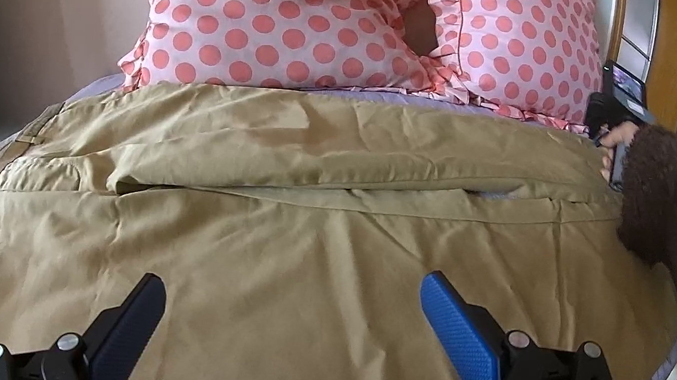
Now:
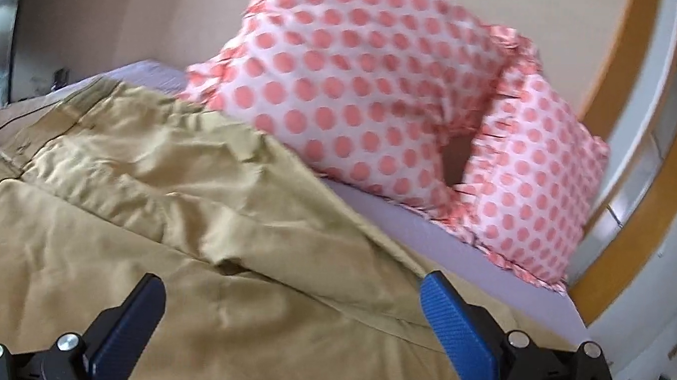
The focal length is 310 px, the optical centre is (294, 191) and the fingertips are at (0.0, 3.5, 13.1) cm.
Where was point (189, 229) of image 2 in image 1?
[97, 173]
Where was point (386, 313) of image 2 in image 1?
[320, 183]
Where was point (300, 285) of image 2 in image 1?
[193, 182]
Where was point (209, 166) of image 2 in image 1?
[133, 124]
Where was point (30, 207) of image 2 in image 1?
out of view
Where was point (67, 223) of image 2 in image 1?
[11, 206]
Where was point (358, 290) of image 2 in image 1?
[265, 166]
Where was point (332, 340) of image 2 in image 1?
[244, 232]
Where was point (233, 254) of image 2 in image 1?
[123, 174]
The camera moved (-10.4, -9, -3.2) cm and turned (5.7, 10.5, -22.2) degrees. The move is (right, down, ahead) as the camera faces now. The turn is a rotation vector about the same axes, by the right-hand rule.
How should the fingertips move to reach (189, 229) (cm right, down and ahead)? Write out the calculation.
Match in image 1: (97, 173)
Lens distortion: too large to triangulate
Depth ≈ 21.6 cm
Right of the camera ≈ -7.7 cm
Down from the camera ≈ 2.8 cm
Offset = (right, down, depth) - fingertips = (-7.7, 2.8, 21.6) - (0.0, 3.5, 13.1) = (-7.7, -0.7, 8.5) cm
Would closing now pinch that exact spot? no
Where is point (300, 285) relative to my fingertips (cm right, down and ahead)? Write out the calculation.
Match in image 1: (193, 182)
Lens distortion: small
Without the rotation = (193, 182) rotated by (-5.7, -10.5, 22.2) degrees = (133, 161)
Parallax in x = 133 - 300 = -167 px
Pixels from centre = 133 - 294 = -161 px
Depth = (focal length · move right - pixels from centre · move ahead) / parallax = (310 · (-10.4) - (-161) · (-3.2)) / (-167) = (-3224 - 515.2) / (-167) = -3739.2 / (-167) = 22.4 cm
Right of the camera ≈ 0.4 cm
Down from the camera ≈ 7.1 cm
Offset = (right, down, depth) - fingertips = (0.4, 7.1, 22.4) - (0.0, 3.5, 13.1) = (0.4, 3.6, 9.3) cm
Would closing now pinch that exact spot? no
